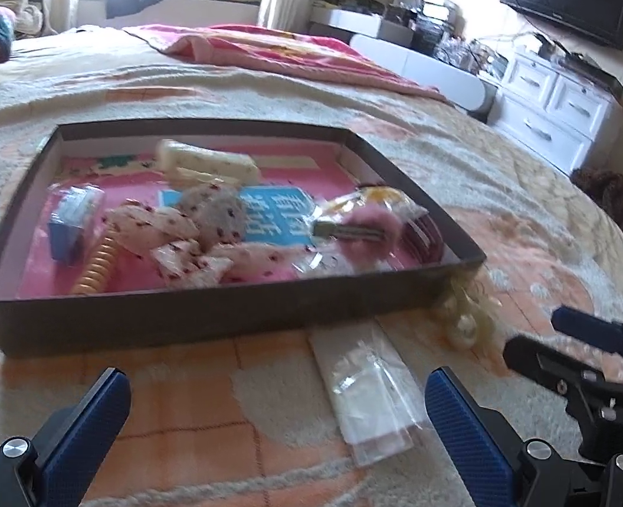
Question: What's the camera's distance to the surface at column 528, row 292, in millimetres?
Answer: 281 millimetres or so.

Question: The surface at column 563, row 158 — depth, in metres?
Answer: 1.224 metres from the camera.

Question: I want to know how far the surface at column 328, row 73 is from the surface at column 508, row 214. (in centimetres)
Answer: About 55.7 centimetres apart.

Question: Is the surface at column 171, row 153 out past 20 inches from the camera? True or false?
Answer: false

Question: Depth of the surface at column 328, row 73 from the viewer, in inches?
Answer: 30.4 inches or so.

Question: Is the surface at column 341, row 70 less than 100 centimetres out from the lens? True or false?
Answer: true

